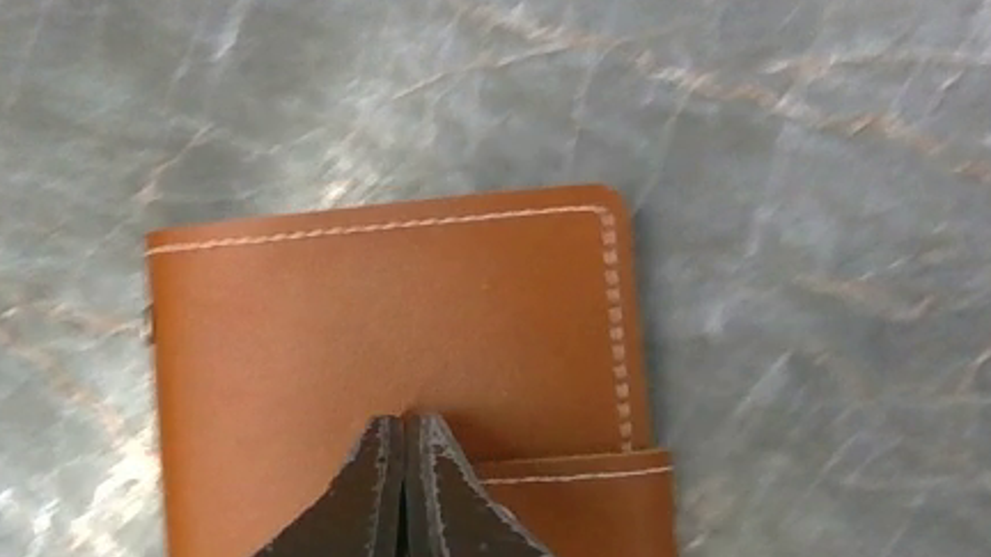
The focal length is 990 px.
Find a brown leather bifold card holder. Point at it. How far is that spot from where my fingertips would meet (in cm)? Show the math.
Where the fingertips would meet: at (407, 436), depth ≈ 14.9 cm
Brown leather bifold card holder: at (342, 317), depth ≈ 15.7 cm
Forward = object depth - fingertip depth = 15.7 - 14.9 = 0.8 cm
Right of the fingertips ≈ -1.0 cm
Down from the fingertips ≈ -1.8 cm
Straight-line distance = √(forward² + right² + down²) = √(0.8² + (-1.0)² + (-1.8)²) = 2.2 cm
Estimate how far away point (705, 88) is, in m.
0.162
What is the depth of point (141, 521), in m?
0.178
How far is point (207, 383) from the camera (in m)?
0.159
